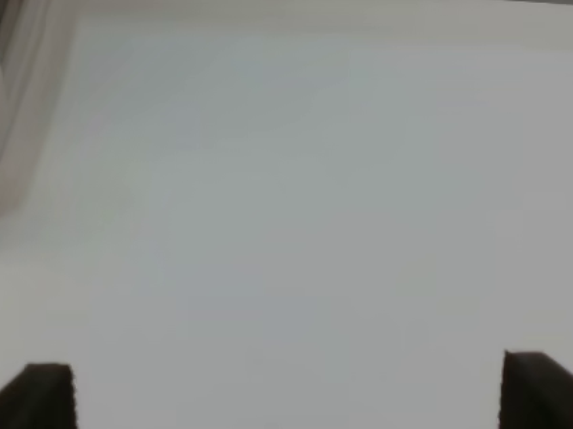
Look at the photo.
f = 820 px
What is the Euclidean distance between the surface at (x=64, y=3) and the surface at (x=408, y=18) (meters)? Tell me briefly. Approximately 0.263 m.
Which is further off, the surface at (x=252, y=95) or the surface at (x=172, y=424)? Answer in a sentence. The surface at (x=252, y=95) is farther.
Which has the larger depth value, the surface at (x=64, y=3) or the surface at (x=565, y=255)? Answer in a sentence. The surface at (x=64, y=3) sits farther back.
